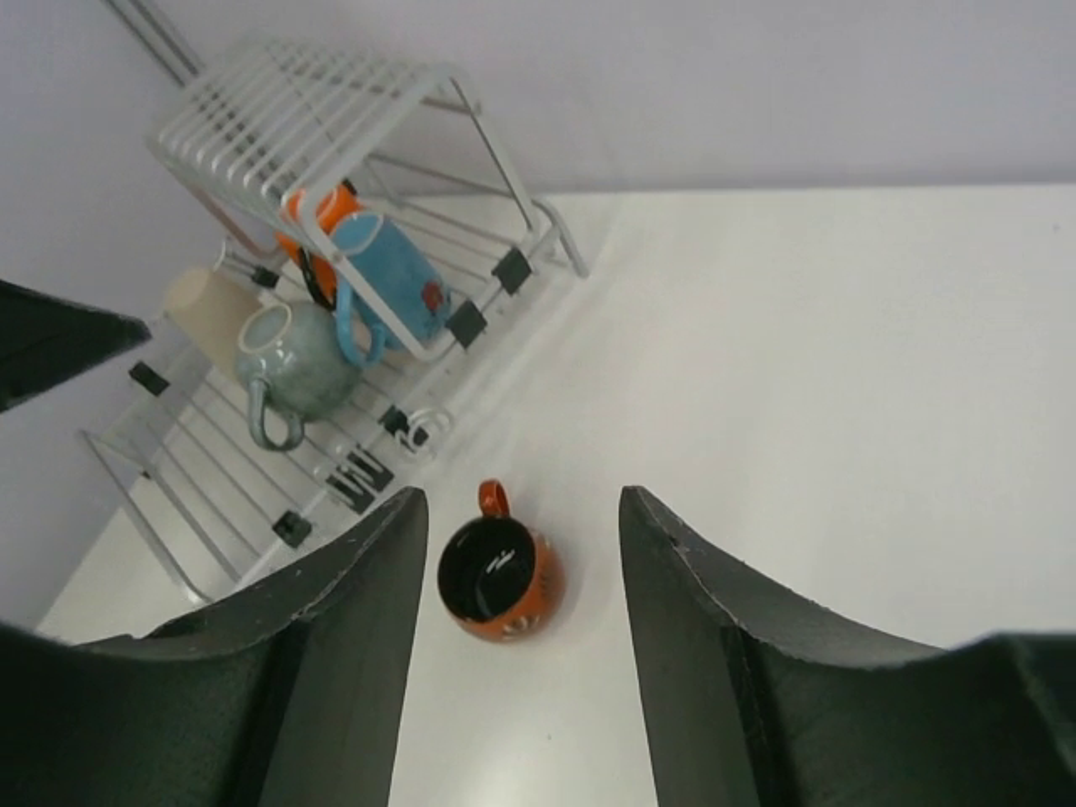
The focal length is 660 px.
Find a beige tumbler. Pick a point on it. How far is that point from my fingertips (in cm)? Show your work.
Where the fingertips would meet: at (521, 498), depth ~ 14.9 cm
Beige tumbler: at (207, 306), depth ~ 57.8 cm
Ahead = object depth - fingertip depth = 57.8 - 14.9 = 42.9 cm
Right of the fingertips ~ -28.8 cm
Down from the fingertips ~ -11.1 cm
Total distance = sqrt(ahead**2 + right**2 + down**2) = sqrt(42.9**2 + (-28.8)**2 + (-11.1)**2) = 52.8 cm
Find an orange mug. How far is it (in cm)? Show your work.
Position in the image: (498, 570)
Edges: (459, 529), (539, 627)
Size in the image = sqrt((539 - 459)**2 + (627 - 529)**2) = 127 px
Real size ~ 8.4 cm
Distance = focal length * real size / size in the image = 660 * 8.4 / 127 = 43.7 cm
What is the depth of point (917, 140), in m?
0.509
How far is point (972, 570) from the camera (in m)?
0.377
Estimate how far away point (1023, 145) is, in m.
0.482
